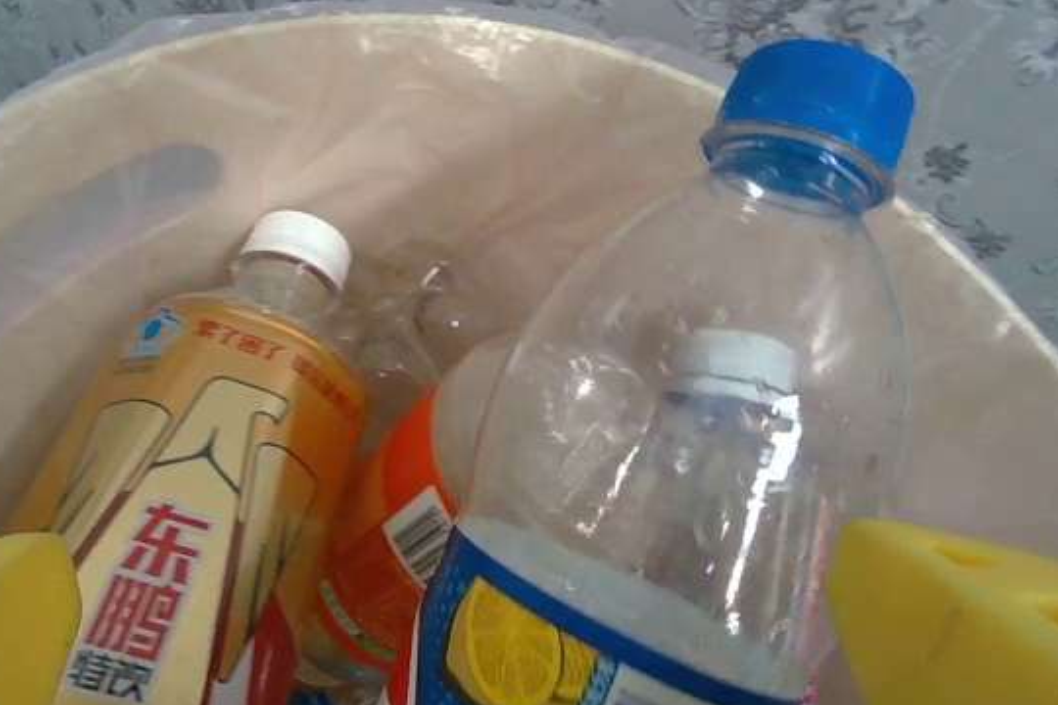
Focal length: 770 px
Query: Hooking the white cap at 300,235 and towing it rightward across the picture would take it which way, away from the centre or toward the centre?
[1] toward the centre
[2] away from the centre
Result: [1] toward the centre
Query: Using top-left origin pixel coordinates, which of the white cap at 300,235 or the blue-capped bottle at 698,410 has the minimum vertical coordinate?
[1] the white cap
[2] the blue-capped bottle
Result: [1] the white cap
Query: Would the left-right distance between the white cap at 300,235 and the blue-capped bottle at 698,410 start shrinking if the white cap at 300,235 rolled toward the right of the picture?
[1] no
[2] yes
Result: [2] yes
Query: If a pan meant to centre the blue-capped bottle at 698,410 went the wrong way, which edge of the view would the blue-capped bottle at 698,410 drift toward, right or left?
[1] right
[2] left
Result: [1] right
